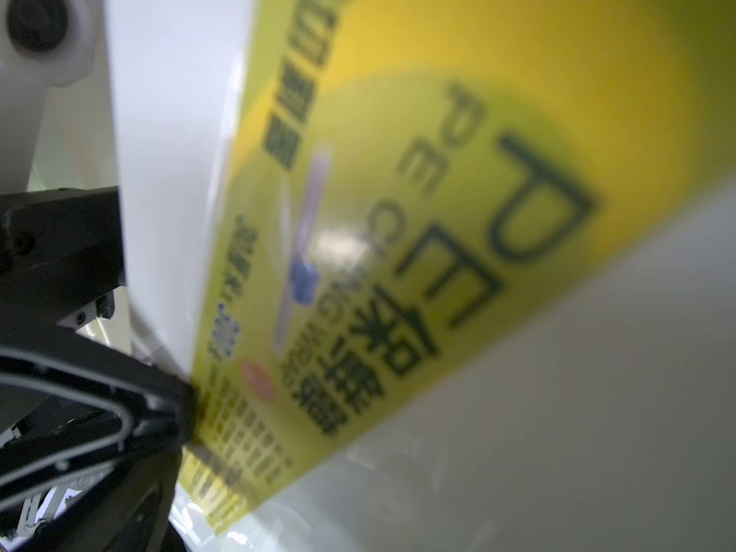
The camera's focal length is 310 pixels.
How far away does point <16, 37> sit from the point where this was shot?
5.7 cm
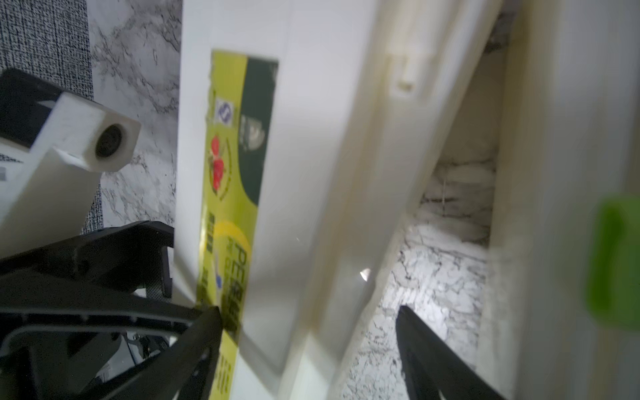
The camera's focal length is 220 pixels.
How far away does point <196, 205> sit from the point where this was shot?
9.5 cm
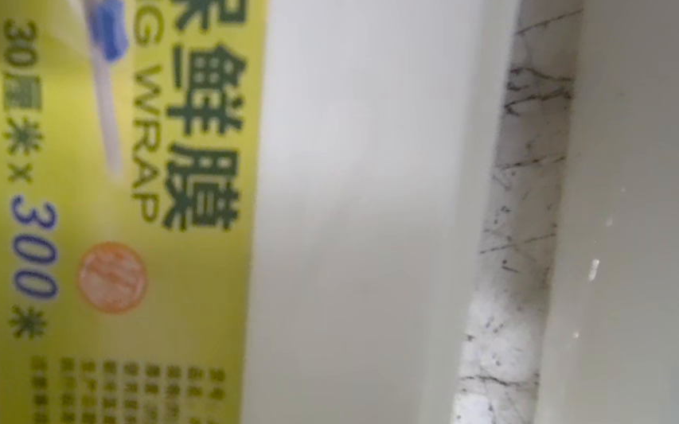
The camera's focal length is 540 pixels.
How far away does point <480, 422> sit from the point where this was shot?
17.2 cm
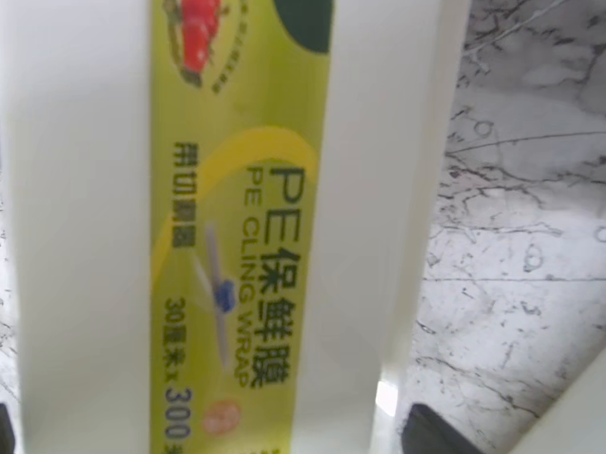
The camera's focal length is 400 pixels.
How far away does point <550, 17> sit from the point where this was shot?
15.7 cm
